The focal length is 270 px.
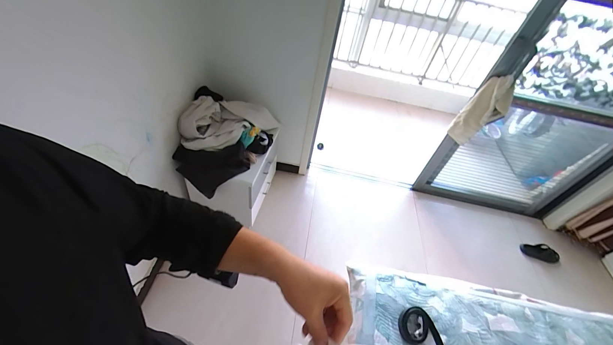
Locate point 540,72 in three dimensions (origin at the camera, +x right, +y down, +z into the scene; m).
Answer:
(1.250, -0.534, 1.434)

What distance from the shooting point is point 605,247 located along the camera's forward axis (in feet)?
6.095

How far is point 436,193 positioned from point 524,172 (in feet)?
2.604

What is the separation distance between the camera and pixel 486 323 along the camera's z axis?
109.0 centimetres

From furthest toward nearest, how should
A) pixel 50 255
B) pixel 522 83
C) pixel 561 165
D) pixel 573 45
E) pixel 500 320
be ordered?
pixel 561 165
pixel 522 83
pixel 573 45
pixel 500 320
pixel 50 255

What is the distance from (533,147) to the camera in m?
2.109

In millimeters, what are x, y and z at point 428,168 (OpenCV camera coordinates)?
(925, -30, 2026)

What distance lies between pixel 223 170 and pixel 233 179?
0.238ft

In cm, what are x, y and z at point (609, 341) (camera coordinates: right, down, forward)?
(124.2, 69.1, 110.0)

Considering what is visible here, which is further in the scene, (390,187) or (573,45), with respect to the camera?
(390,187)

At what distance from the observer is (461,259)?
2006 mm

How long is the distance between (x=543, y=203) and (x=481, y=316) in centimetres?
149.3

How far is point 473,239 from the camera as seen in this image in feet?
6.689

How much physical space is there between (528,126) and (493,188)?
694 millimetres

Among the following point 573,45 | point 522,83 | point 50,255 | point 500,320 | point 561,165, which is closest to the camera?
point 50,255

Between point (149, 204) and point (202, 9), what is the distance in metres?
0.733

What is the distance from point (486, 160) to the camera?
204.5 cm

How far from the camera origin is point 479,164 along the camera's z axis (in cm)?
205.1

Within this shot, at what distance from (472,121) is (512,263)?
3.656ft

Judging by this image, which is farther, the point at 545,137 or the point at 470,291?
the point at 545,137

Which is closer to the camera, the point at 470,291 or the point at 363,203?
the point at 470,291

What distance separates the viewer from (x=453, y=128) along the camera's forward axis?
166.4 centimetres

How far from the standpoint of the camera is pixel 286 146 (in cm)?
201.7
